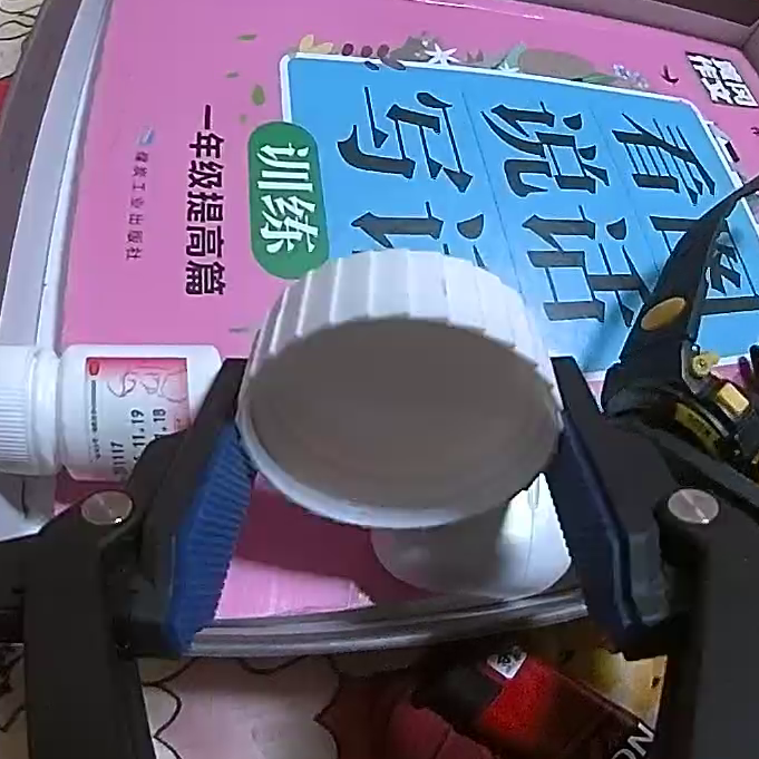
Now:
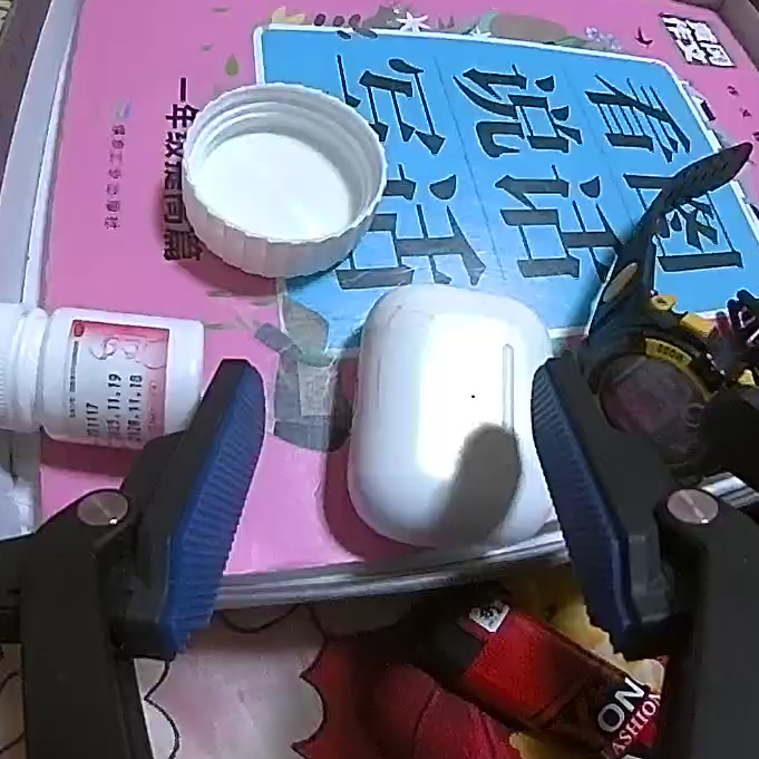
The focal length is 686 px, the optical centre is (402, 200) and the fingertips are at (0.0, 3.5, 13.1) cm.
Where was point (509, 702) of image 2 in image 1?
[523, 744]
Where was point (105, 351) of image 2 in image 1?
[124, 387]
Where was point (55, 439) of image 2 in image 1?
[77, 479]
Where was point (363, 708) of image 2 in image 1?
[377, 750]
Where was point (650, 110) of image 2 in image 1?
[676, 150]
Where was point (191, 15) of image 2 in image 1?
[217, 40]
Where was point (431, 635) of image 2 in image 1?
[446, 679]
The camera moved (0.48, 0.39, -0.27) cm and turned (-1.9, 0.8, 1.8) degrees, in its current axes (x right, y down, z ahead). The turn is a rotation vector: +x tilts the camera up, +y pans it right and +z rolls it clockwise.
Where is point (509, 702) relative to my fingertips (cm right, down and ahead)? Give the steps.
Same point in image 1: (523, 744)
Lens distortion: too large to triangulate
Depth by eye ≈ 12.0 cm
Right of the camera ≈ 2.4 cm
Down from the camera ≈ 11.1 cm
Offset = (right, down, depth) − fingertips = (2.4, 11.1, 12.0) − (0.0, 3.5, 13.1) = (2.4, 7.6, -1.1) cm
Between the fingers? no
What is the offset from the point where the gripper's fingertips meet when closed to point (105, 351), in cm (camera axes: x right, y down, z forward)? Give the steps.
Same point in image 1: (124, 387)
Lens distortion: too large to triangulate
Depth by eye ≈ 11.5 cm
Right of the camera ≈ -5.4 cm
Down from the camera ≈ 2.8 cm
Offset = (right, down, depth) − fingertips = (-5.4, 2.8, 11.5) − (0.0, 3.5, 13.1) = (-5.4, -0.7, -1.6) cm
Between the fingers? no
